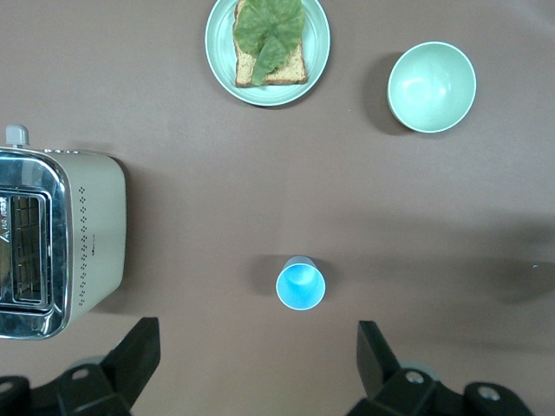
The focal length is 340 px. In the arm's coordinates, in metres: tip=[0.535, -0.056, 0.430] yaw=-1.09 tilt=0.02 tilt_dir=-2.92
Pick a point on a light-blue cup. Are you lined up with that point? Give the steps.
Light-blue cup: pixel (301, 283)
Where the gripper would land: (275, 221)
Gap right in the image: about 0.042 m
Gap up in the image: about -0.112 m
Image right, in the arm's axes = (cos(yaw), sin(yaw)) = (cos(-1.09), sin(-1.09)) = (0.462, -0.887)
Image up, in the arm's axes = (-sin(yaw), cos(yaw)) = (0.887, 0.462)
Move = gap right * image right + gap up * image up = 0.042 * (0.462, -0.887) + (-0.112) * (0.887, 0.462) = (-0.080, -0.089) m
Goal = tip + move = (0.535, -0.056) + (-0.080, -0.089) = (0.455, -0.145) m
Distance to move = sqrt((-0.080)^2 + (-0.089)^2) = 0.120 m
Lined up (within 0.02 m)? 0.120 >= 0.02, so no
